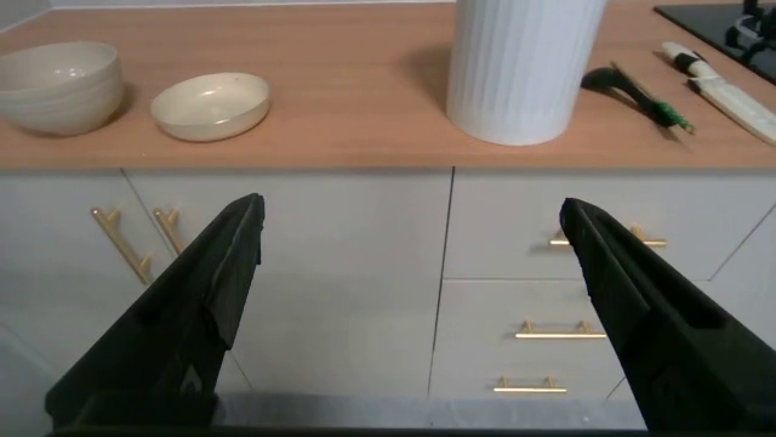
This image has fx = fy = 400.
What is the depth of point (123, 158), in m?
0.43
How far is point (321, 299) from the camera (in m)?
0.65
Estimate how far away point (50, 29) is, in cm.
68.9
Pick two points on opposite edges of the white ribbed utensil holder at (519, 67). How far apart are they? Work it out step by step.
Physical size ≈ 13.6 cm
Opposite edges: (451, 60), (581, 75)
Apparent size = sqrt((581 - 451)^2 + (75 - 60)^2) = 131 px
